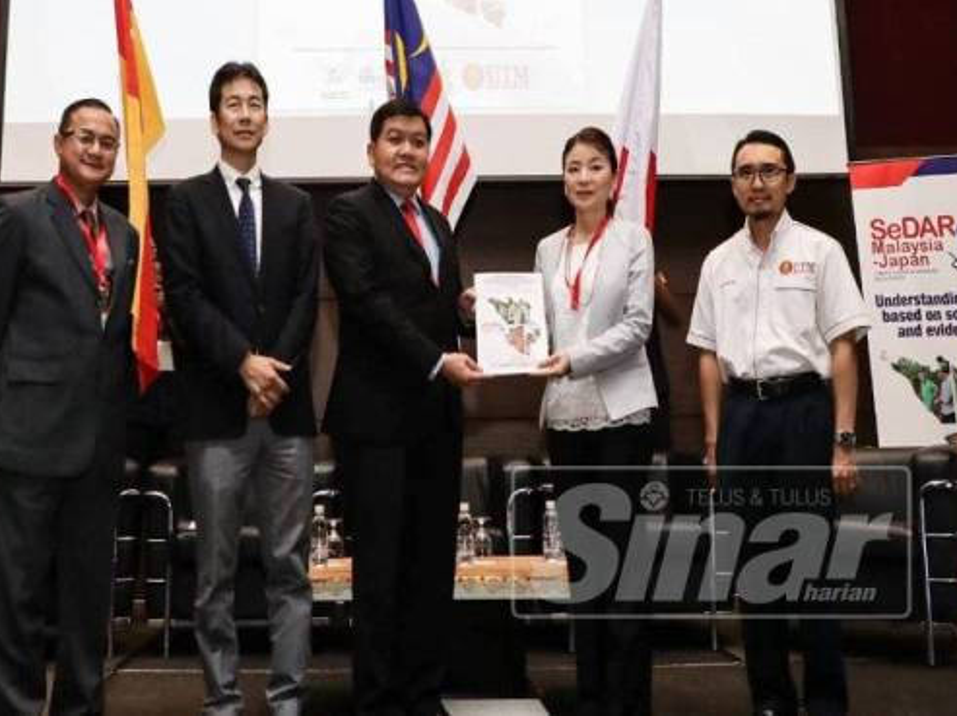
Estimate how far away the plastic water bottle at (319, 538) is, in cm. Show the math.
Opposite edges: (321, 504), (318, 564)
Real size ≈ 21.0 cm
Apparent size = sqrt((321 - 318)^2 + (564 - 504)^2) = 60 px
Focal length ≈ 1010 px
Distance from the camera = focal length * real size / apparent size = 1010 * 21.0 / 60 = 353.5 cm
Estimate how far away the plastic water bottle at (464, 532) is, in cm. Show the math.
Opposite edges: (465, 501), (465, 560)
Real size ≈ 20.9 cm
Apparent size = 560 - 501 = 59 px
Distance from the camera = focal length * real size / apparent size = 1010 * 20.9 / 59 = 357.8 cm
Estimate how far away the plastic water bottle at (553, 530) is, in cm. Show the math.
Opposite edges: (547, 500), (554, 559)
Real size ≈ 21.6 cm
Apparent size = sqrt((554 - 547)^2 + (559 - 500)^2) = 59 px
Distance from the camera = focal length * real size / apparent size = 1010 * 21.6 / 59 = 369.8 cm
